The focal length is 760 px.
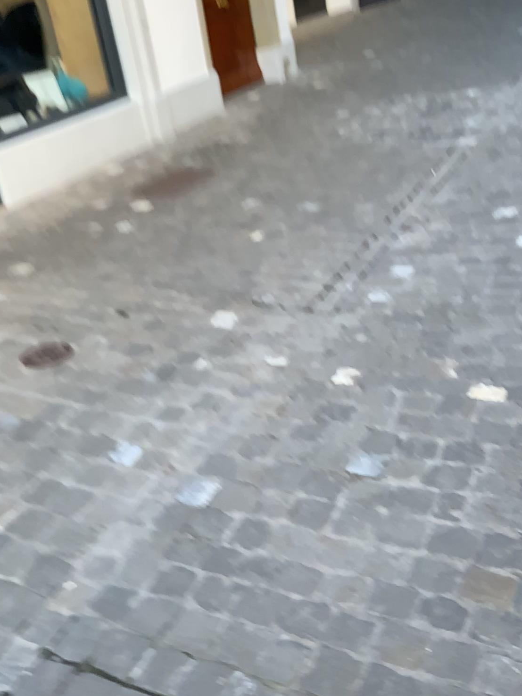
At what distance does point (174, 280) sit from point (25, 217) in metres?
1.50

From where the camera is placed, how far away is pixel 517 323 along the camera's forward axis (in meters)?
2.44

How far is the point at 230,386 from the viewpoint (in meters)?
2.42

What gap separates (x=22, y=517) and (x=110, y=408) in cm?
50

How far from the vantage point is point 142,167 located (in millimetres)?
4778

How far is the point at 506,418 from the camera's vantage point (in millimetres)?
2020

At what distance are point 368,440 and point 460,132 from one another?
3.01m

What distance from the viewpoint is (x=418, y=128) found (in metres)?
4.70

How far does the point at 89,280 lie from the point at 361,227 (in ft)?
4.09

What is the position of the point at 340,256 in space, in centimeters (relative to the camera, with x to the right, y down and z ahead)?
(33, -39, 319)

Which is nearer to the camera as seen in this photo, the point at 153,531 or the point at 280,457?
the point at 153,531

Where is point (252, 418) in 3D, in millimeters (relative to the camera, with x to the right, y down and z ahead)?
(-27, 207, 2245)

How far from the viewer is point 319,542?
175 cm

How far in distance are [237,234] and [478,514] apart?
2111mm

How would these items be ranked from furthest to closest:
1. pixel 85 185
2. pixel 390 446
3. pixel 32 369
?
pixel 85 185, pixel 32 369, pixel 390 446

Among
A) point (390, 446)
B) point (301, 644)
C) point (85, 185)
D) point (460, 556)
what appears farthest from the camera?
point (85, 185)

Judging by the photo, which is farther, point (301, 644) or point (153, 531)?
point (153, 531)

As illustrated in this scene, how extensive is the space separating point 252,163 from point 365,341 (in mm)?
2296

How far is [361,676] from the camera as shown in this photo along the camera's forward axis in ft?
4.71

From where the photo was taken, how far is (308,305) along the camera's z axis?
2.83m

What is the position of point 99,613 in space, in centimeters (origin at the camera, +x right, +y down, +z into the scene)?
(-35, 58, 168)

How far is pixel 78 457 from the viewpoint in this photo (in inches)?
86.0

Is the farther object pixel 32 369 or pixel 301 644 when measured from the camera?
pixel 32 369
